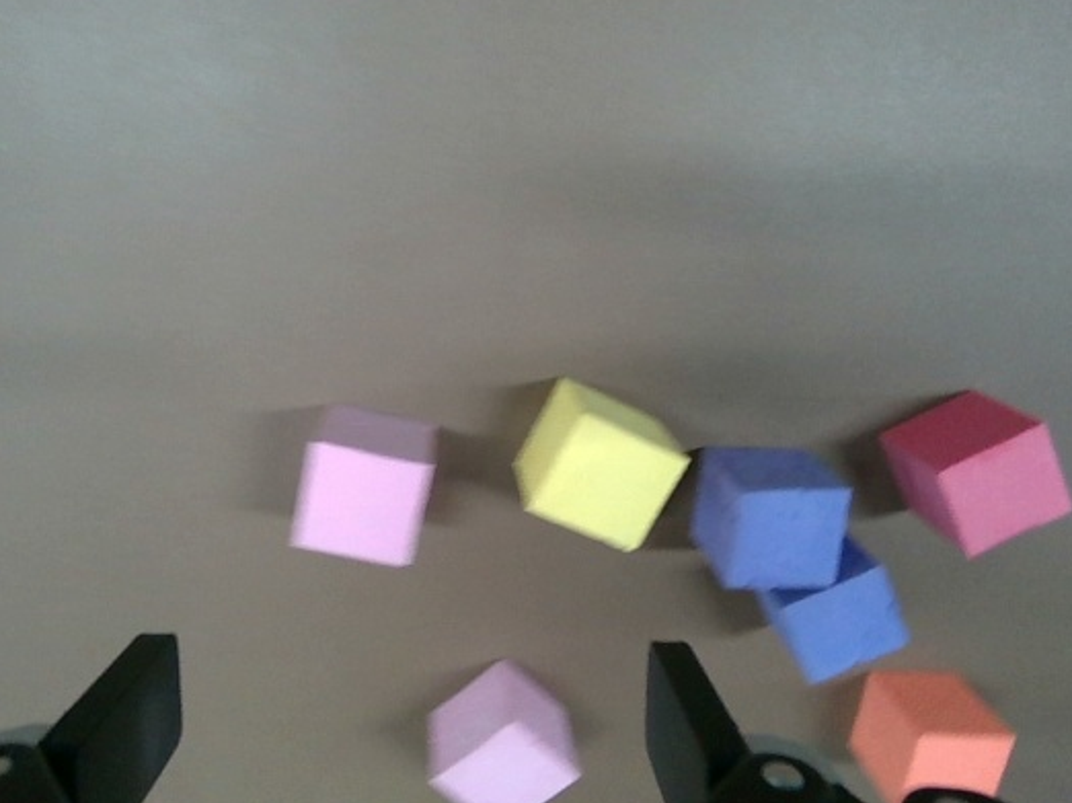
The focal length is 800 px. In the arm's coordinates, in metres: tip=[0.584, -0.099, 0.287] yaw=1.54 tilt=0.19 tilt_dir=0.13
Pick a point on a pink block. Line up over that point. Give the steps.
Pink block: pixel (360, 487)
Where the gripper would land: (428, 347)
Gap right in the image ≈ -0.036 m
Gap up in the image ≈ -0.058 m
Image right, in the arm's axes = (cos(yaw), sin(yaw)) = (cos(1.54), sin(1.54)) = (0.031, 1.000)
Image up, in the arm's axes = (-sin(yaw), cos(yaw)) = (-1.000, 0.031)
Move = gap right × image right + gap up × image up = -0.036 × (0.031, 1.000) + (-0.058) × (-1.000, 0.031) = (0.057, -0.038) m
Target = tip + move = (0.584, -0.099) + (0.057, -0.038) = (0.641, -0.137) m
Distance to move = √(0.057² + (-0.038)²) = 0.069 m
Already lined up (within 0.02 m)? 0.069 ≥ 0.02, so no
